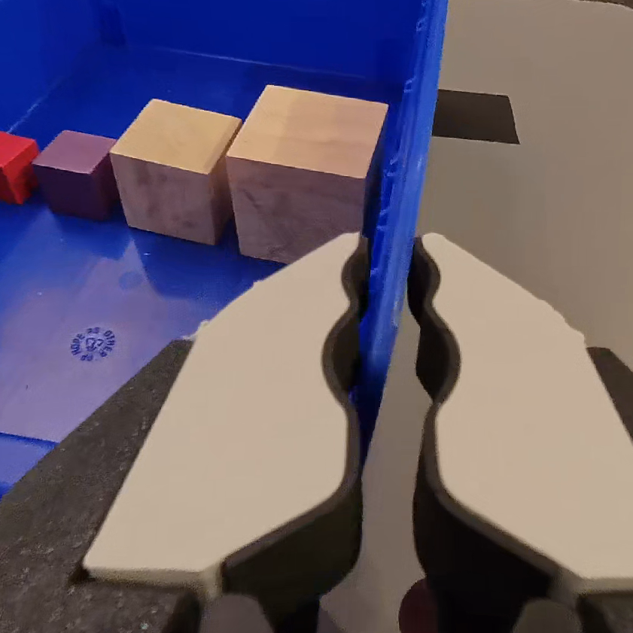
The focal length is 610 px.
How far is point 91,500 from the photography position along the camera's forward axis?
0.244 ft

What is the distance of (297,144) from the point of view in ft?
0.72

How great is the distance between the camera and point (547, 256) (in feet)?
0.85

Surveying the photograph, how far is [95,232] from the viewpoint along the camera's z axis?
26.2cm

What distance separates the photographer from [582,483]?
0.230ft

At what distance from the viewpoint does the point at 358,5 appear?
30.9cm

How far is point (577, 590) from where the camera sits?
6.0 cm

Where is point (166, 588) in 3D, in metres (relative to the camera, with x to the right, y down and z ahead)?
(-0.014, 0.027, 0.065)

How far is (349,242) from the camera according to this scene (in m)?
0.12

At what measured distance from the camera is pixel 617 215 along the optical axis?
0.909ft
